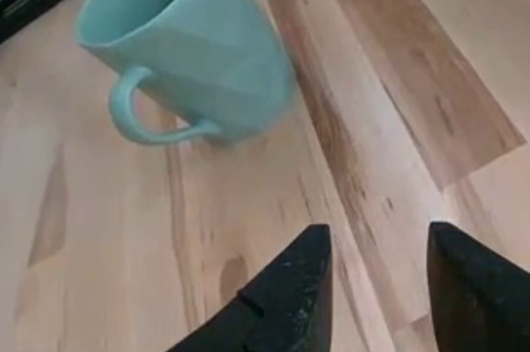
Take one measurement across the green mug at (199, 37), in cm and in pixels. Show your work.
True size ≈ 8.2 cm
Endpoints: (119, 78), (259, 8)
Size in the image = √((259 − 119)² + (78 − 8)²) = 157 px
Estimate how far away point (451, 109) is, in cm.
27.5
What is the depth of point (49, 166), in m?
0.422
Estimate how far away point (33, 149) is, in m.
0.449
